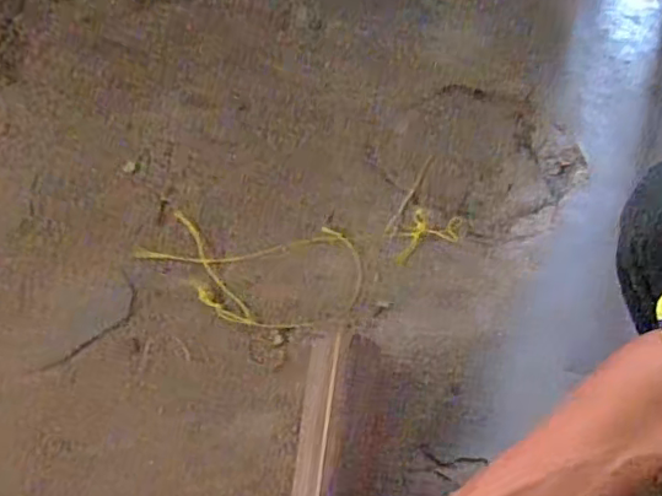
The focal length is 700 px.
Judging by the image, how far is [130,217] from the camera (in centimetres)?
86.4

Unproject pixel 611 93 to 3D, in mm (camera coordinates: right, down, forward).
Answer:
(343, -186, 843)

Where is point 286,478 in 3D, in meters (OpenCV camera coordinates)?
(-0.040, 0.216, 0.651)

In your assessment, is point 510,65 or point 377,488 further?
point 510,65

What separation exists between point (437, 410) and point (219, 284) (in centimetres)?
27.3

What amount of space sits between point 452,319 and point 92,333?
382 millimetres

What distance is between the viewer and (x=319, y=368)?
2.316 ft

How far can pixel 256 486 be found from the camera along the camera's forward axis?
65.4 centimetres

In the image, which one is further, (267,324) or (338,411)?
(267,324)

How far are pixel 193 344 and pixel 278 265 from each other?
122 millimetres

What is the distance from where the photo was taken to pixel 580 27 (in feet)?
2.949

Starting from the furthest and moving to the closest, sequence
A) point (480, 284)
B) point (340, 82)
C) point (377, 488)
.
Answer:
point (340, 82) > point (480, 284) > point (377, 488)

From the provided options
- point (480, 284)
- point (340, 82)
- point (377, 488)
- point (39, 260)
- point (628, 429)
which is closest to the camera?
point (628, 429)

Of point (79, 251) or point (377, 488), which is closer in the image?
point (377, 488)

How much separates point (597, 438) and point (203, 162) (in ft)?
2.076

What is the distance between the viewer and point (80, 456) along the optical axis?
2.275ft

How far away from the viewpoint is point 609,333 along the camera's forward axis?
673 millimetres

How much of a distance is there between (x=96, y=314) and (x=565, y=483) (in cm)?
55.2

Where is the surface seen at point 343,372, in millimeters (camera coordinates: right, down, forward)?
(14, 126, 699)

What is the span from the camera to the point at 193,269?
0.786 metres

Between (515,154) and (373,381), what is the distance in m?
0.325

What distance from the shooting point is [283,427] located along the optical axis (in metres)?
0.679

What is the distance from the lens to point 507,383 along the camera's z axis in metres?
0.667
